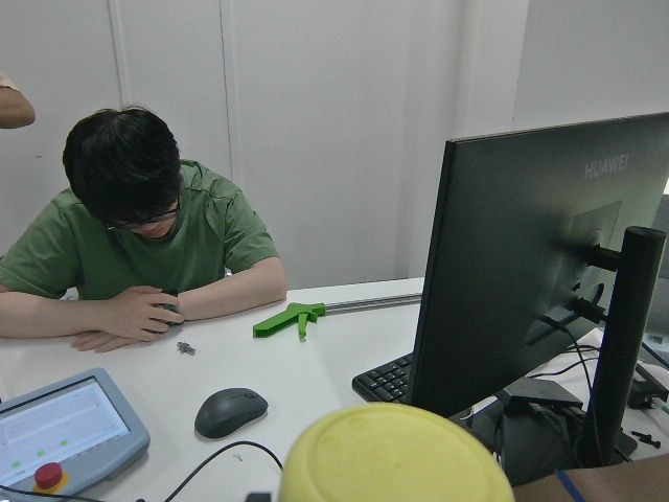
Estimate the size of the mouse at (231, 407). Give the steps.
Real span ≈ 9.9 cm
Opposite edges: (196, 428), (256, 393)
Span in pixels = √((256 − 196)² + (428 − 393)²) = 69 px
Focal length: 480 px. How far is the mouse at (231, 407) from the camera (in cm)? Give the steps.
Distance = focal length × real span ÷ span in pixels = 480 × 9.9 ÷ 69 = 68.9 cm
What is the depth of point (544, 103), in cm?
170.9
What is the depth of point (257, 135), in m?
2.174
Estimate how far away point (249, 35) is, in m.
2.020
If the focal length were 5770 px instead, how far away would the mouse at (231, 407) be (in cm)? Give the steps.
Distance = focal length × real span ÷ span in pixels = 5770 × 9.9 ÷ 69 = 827.9 cm
